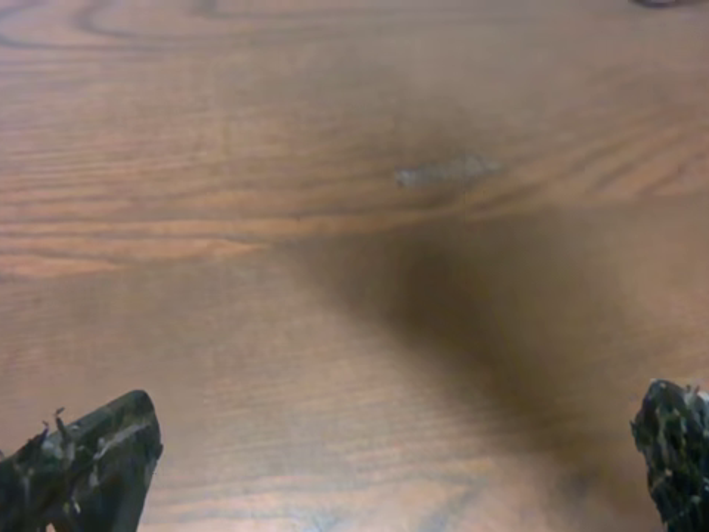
[request] Please estimate how far the spot at pixel x=279, y=266 lies from the spot at pixel x=28, y=234.
[A] 92 mm
[B] 187 mm
[reply] B
[request] Please estimate how far the spot at pixel x=365, y=291 lies from the spot at pixel x=523, y=379.
[A] 428 mm
[B] 228 mm
[C] 121 mm
[reply] C
[request] Please estimate how far the spot at pixel x=71, y=277 lies from the spot at pixel x=120, y=491.
[A] 310 mm
[B] 152 mm
[C] 631 mm
[reply] A
[request] Guess how far the spot at pixel x=279, y=266 is from the lens.
[A] 633 mm
[B] 104 mm
[C] 347 mm
[D] 190 mm
[reply] C
[request] Guess how far the spot at pixel x=365, y=291 is from the lens.
[A] 337 mm
[B] 166 mm
[reply] A
[request] please estimate depth for the spot at pixel x=28, y=234
[A] 82 mm
[B] 771 mm
[C] 173 mm
[D] 365 mm
[reply] D
[request] what depth is the spot at pixel x=120, y=491 at
[A] 142 mm
[B] 235 mm
[C] 388 mm
[D] 86 mm
[reply] D
